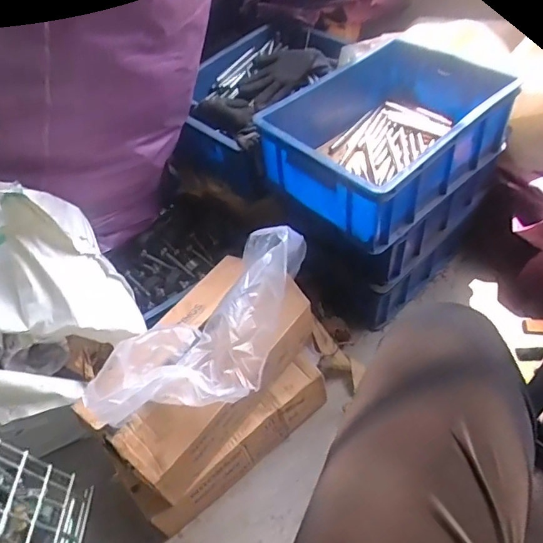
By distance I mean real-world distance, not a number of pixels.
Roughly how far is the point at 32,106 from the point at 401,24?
38.45 inches

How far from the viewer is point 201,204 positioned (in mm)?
1113

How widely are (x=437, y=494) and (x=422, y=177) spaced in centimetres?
52.0

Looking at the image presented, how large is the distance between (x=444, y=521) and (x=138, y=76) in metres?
0.705

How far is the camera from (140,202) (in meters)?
0.993

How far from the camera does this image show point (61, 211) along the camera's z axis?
0.781m

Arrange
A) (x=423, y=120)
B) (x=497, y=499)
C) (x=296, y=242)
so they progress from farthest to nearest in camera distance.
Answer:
(x=423, y=120) → (x=296, y=242) → (x=497, y=499)

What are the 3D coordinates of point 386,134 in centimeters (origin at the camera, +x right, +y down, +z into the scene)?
(23.2, -27.8, 99.4)

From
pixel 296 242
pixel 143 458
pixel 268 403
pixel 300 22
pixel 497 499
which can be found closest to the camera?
pixel 497 499

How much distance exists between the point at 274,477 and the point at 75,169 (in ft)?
2.119

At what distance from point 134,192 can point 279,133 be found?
31.2 centimetres

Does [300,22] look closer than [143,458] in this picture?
No

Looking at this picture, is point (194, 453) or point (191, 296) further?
point (191, 296)

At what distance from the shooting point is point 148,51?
0.731 metres

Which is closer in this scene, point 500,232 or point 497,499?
point 497,499

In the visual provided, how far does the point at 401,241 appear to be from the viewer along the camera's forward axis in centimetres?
88.1

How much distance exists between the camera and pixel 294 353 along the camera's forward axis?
874mm

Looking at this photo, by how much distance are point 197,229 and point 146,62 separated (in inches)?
17.55

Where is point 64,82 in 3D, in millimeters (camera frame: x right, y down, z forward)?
(-303, -276, 718)

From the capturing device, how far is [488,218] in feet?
3.512

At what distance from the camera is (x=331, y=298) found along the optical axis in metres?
1.015

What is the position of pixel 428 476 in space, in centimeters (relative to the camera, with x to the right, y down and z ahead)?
(13.3, 17.3, 41.4)

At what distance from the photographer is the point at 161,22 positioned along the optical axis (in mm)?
701
